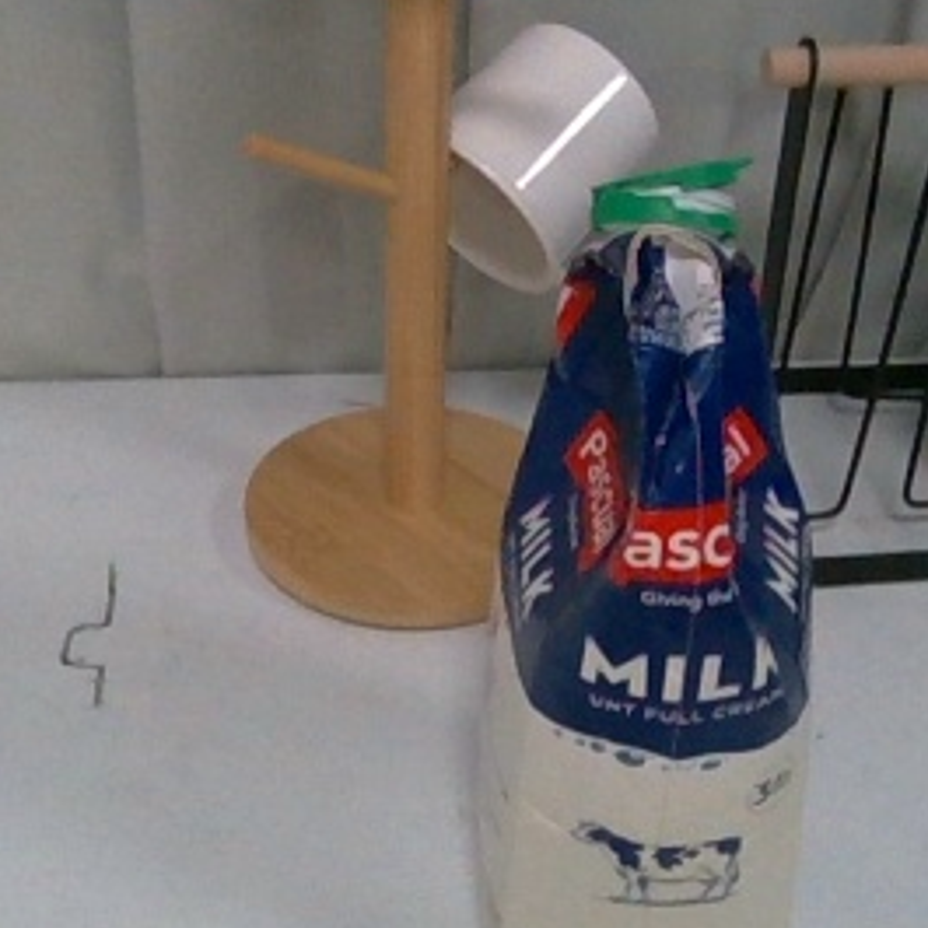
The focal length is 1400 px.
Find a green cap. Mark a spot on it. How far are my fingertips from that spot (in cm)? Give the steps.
Where the fingertips would meet: pixel (511, 663), depth ≈ 10.2 cm
Green cap: pixel (688, 197), depth ≈ 28.3 cm
Ahead = object depth - fingertip depth = 28.3 - 10.2 = 18.1 cm
Right of the fingertips ≈ 5.2 cm
Down from the fingertips ≈ -5.6 cm
Total distance = sqrt(ahead^2 + right^2 + down^2) = sqrt(18.1^2 + 5.2^2 + (-5.6)^2) = 19.6 cm
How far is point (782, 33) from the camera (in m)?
0.53
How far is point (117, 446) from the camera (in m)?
0.57
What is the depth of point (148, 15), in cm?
49.8
